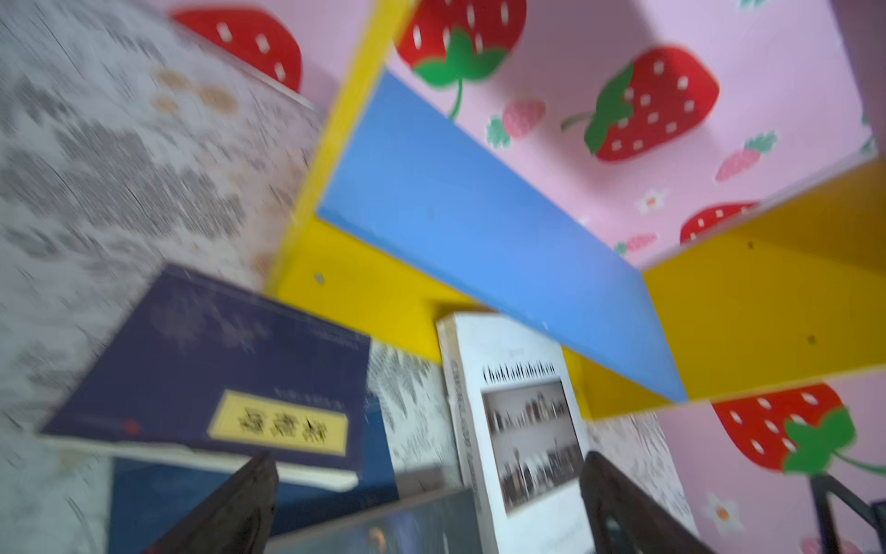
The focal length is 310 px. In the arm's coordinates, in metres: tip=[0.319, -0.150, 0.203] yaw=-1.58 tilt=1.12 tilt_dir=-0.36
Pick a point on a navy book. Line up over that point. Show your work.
Navy book: pixel (158, 491)
Going straight down, the gripper lands at: (281, 483)
Offset right in the image ≈ -0.068 m
Offset up in the image ≈ -0.004 m
Image right, in the arm's axes = (cos(yaw), sin(yaw)) = (cos(-1.58), sin(-1.58)) = (-0.009, -1.000)
Image up, in the arm's axes = (-sin(yaw), cos(yaw)) = (1.000, -0.009)
Move = offset right × image right + offset up × image up = -0.068 × (-0.009, -1.000) + (-0.004) × (1.000, -0.009) = (-0.003, 0.068) m
Target = tip + move = (0.319, -0.150) + (-0.003, 0.068) = (0.316, -0.082) m
Distance to move = √((-0.003)² + 0.068²) = 0.068 m
Lined up already (within 0.02 m)? 0.068 ≥ 0.02, so no
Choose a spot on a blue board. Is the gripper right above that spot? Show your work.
Blue board: pixel (422, 195)
Going straight down, the gripper lands at: (281, 483)
Offset right in the image ≈ 0.039 m
Offset up in the image ≈ 0.187 m
Image right, in the arm's axes = (cos(yaw), sin(yaw)) = (cos(-1.58), sin(-1.58)) = (-0.009, -1.000)
Image up, in the arm's axes = (-sin(yaw), cos(yaw)) = (1.000, -0.009)
Move = offset right × image right + offset up × image up = 0.039 × (-0.009, -1.000) + 0.187 × (1.000, -0.009) = (0.187, -0.041) m
Target = tip + move = (0.319, -0.150) + (0.187, -0.041) = (0.506, -0.191) m
Distance to move = √(0.187² + (-0.041)²) = 0.191 m
Lined up (within 0.02 m)? 0.191 ≥ 0.02, so no
